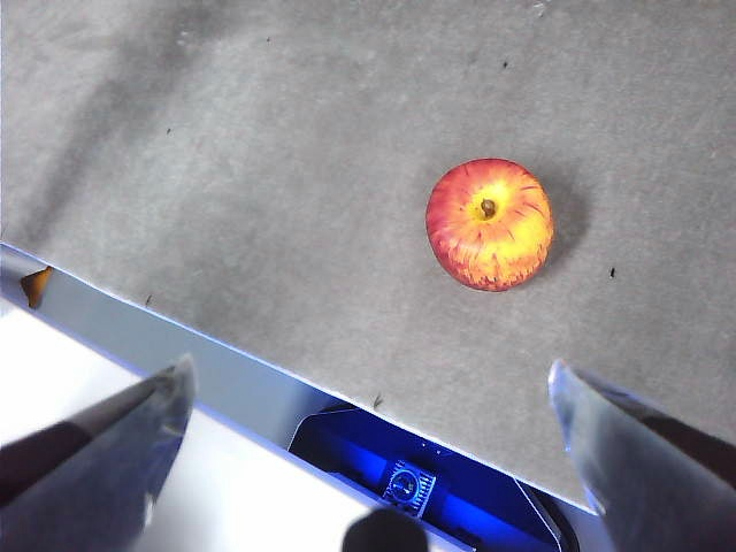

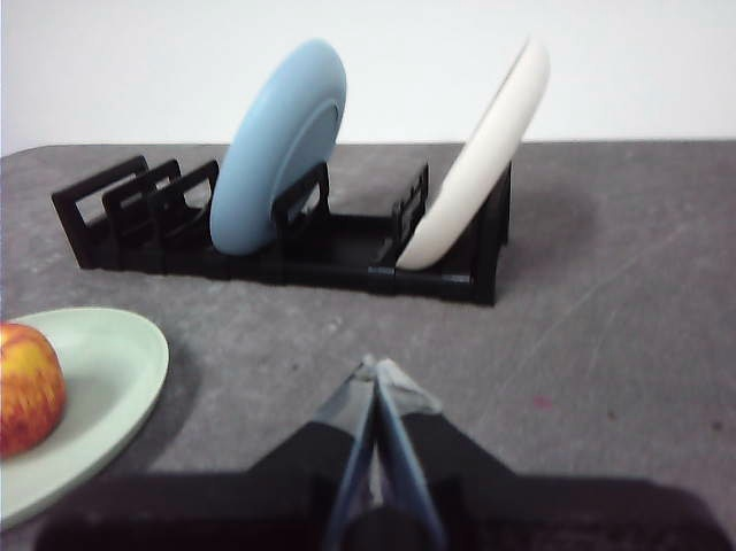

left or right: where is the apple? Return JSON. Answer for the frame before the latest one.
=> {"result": "right"}
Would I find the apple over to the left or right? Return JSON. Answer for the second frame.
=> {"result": "left"}
